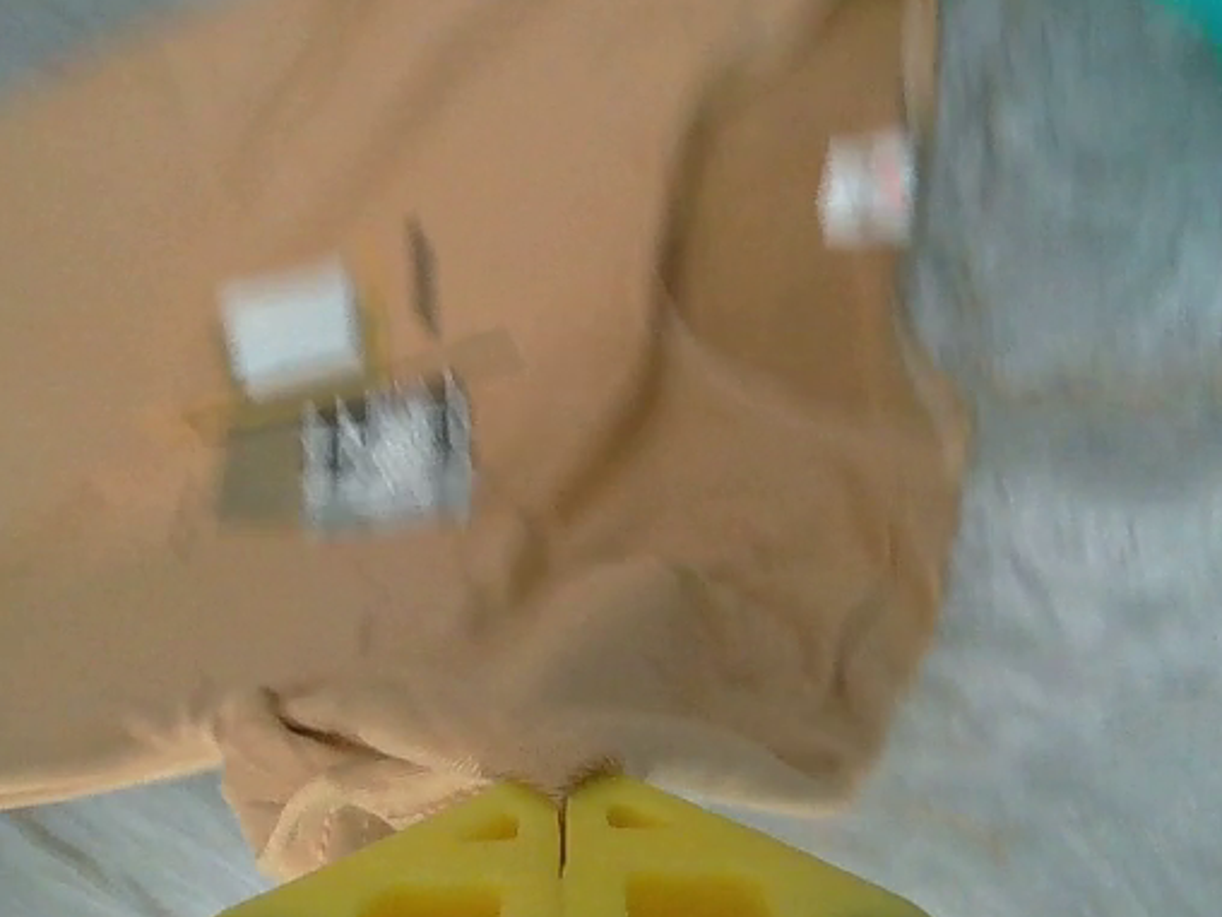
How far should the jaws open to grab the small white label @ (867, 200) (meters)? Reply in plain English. Width-wise, the small white label @ (867, 200) comes in at 0.030 m.
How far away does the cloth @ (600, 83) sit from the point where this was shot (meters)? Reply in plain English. The estimated depth of the cloth @ (600, 83) from the camera is 0.365 m.
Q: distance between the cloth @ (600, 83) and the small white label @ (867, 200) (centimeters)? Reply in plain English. The distance from the cloth @ (600, 83) to the small white label @ (867, 200) is 11.7 cm.
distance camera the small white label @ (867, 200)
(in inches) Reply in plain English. The distance from the camera to the small white label @ (867, 200) is 12.4 in.
